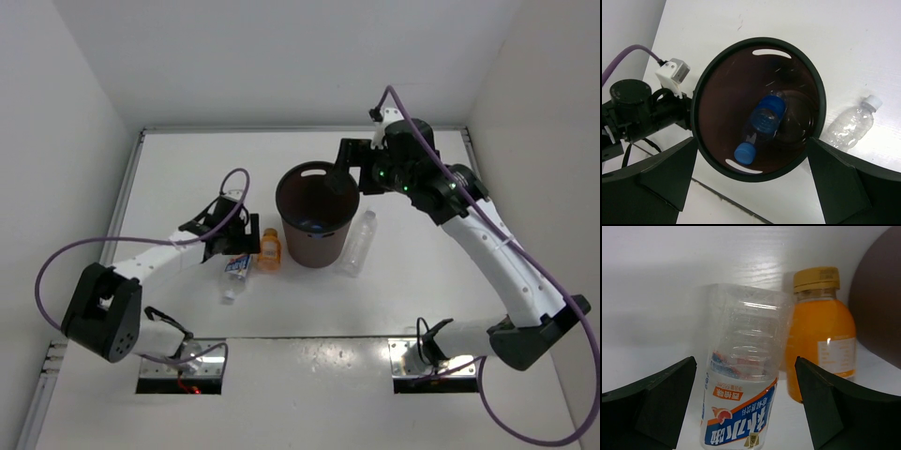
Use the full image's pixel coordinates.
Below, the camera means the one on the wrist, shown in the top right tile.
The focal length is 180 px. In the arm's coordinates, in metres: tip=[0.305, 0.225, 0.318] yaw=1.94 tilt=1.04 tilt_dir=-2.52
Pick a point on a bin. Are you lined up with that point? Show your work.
Bin: pixel (718, 93)
Where the gripper would land, going straight down: (805, 139)
Error right in the image ~ -0.113 m
Error up in the image ~ 0.078 m
Image right, in the arm's axes = (cos(yaw), sin(yaw)) = (cos(1.94), sin(1.94)) = (-0.361, 0.933)
Image up, in the arm's axes = (-sin(yaw), cos(yaw)) = (-0.933, -0.361)
Move = error right * image right + error up * image up = -0.113 * (-0.361, 0.933) + 0.078 * (-0.933, -0.361) = (-0.032, -0.134) m
New position = tip + move = (0.305, 0.225) + (-0.032, -0.134) = (0.273, 0.091) m
Length of the move = sqrt((-0.032)**2 + (-0.134)**2) = 0.138 m
Lined up (within 0.02 m)? 0.138 >= 0.02, so no
